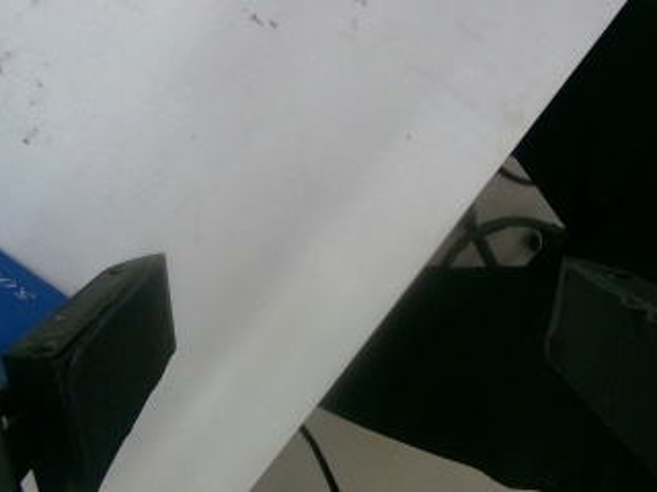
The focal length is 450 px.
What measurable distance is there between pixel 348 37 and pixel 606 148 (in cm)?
28.5

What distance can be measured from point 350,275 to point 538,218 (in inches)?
29.05

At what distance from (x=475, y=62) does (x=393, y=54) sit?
0.159 feet

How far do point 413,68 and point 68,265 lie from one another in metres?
0.227

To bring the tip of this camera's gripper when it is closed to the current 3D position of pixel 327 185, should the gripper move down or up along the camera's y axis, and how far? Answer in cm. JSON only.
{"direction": "up", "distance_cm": 4.2}

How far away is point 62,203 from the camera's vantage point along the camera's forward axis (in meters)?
0.244

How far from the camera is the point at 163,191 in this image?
249mm

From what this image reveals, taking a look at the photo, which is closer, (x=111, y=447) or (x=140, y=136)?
(x=111, y=447)

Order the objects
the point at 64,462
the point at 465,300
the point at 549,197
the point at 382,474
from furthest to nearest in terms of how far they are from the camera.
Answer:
the point at 382,474
the point at 549,197
the point at 465,300
the point at 64,462

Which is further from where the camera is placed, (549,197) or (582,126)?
(549,197)

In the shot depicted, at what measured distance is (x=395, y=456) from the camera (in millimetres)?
945

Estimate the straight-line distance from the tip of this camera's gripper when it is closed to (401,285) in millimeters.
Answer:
157

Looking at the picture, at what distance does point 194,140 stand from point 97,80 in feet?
0.201

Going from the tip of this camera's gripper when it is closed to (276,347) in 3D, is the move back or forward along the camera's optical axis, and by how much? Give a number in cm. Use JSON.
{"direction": "forward", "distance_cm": 14.8}

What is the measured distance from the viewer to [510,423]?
0.348 meters

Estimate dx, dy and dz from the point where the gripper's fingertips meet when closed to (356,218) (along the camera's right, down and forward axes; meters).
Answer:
(0.010, -0.024, 0.147)

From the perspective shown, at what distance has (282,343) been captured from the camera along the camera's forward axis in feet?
0.858

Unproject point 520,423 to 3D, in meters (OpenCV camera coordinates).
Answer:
(0.147, 0.136, 0.345)

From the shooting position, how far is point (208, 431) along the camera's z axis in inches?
10.30

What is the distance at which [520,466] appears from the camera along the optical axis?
353 mm

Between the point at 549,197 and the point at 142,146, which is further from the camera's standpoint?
the point at 549,197

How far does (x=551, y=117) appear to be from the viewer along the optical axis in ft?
1.426

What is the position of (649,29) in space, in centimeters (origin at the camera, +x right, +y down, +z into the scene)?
(27.3, -18.5, 38.6)

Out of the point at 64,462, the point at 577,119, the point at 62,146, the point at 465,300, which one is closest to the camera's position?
the point at 64,462

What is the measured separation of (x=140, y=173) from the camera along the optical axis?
247 mm

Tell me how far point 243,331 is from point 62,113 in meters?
0.158

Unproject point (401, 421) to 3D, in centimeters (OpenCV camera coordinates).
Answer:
(6.1, 14.9, 38.0)
